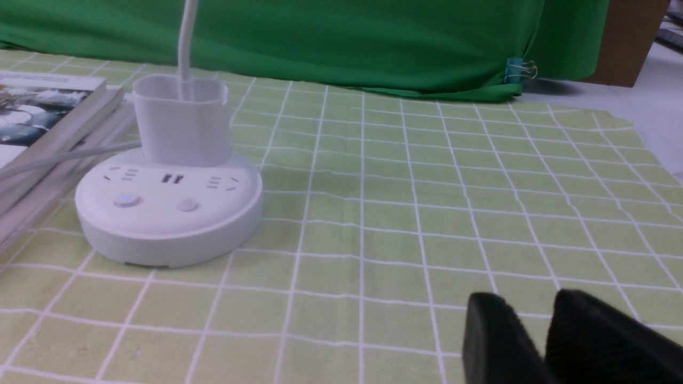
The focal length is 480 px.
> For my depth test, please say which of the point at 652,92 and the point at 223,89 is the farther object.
The point at 652,92
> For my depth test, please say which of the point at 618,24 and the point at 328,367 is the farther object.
The point at 618,24
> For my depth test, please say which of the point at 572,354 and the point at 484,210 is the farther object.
The point at 484,210
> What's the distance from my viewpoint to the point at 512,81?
60.6 cm
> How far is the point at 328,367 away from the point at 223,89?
21.2 cm
